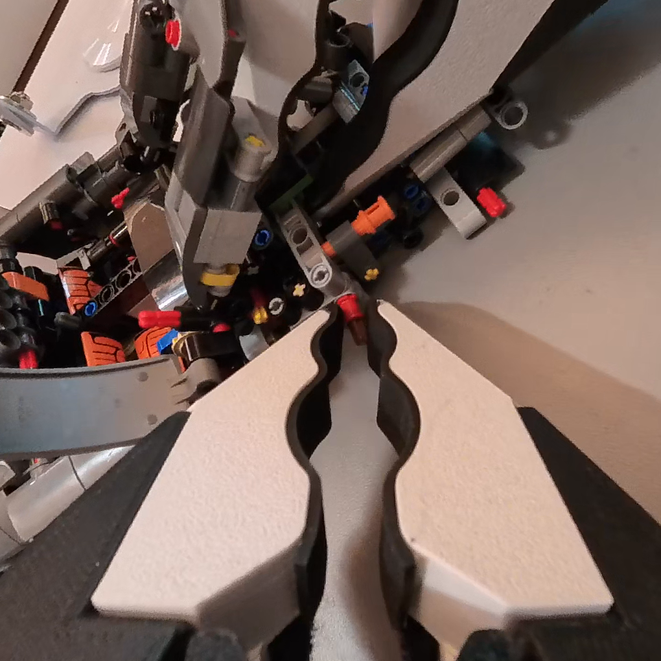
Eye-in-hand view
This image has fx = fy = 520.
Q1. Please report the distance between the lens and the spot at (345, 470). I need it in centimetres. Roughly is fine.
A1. Approximately 15 cm.

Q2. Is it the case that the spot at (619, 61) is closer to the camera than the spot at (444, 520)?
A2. No.

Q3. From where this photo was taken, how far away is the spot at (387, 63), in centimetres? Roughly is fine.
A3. Approximately 13 cm.

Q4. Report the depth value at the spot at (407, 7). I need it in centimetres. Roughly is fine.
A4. Approximately 14 cm.

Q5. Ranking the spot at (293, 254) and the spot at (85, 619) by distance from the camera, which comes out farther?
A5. The spot at (293, 254).

